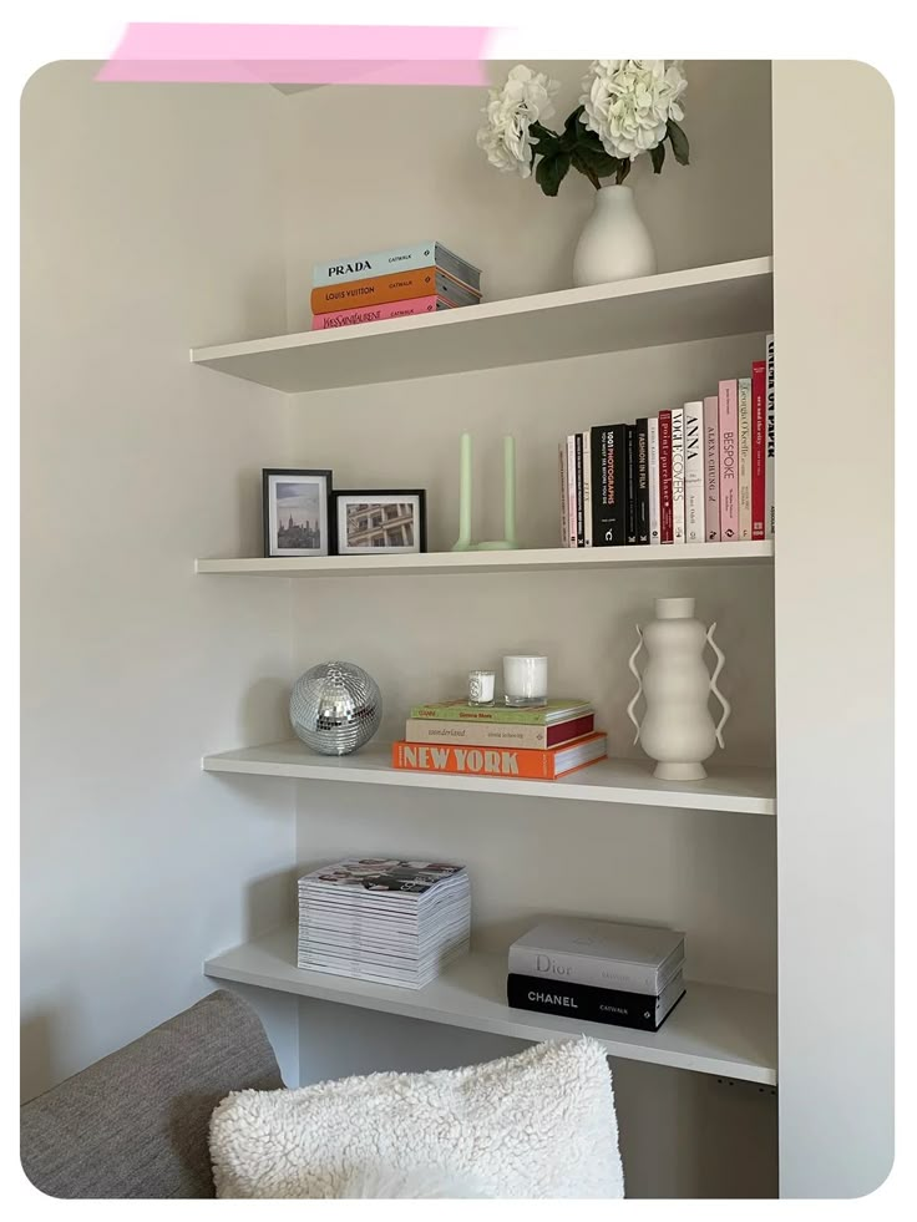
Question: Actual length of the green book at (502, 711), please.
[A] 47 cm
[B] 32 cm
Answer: [B]

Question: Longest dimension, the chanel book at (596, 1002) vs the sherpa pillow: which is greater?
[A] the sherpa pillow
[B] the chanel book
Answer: [A]

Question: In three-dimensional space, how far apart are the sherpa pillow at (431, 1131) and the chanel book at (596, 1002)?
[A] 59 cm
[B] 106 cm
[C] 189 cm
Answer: [A]

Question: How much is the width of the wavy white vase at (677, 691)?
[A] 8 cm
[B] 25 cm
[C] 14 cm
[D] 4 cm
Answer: [C]

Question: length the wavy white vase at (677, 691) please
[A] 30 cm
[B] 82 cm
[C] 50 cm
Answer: [A]

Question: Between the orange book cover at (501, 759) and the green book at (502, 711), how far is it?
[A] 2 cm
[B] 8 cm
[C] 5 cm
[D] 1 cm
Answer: [B]

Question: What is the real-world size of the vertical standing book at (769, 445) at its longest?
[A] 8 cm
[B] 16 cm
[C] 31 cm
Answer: [C]

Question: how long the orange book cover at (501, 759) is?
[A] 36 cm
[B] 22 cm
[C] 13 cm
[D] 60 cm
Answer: [A]

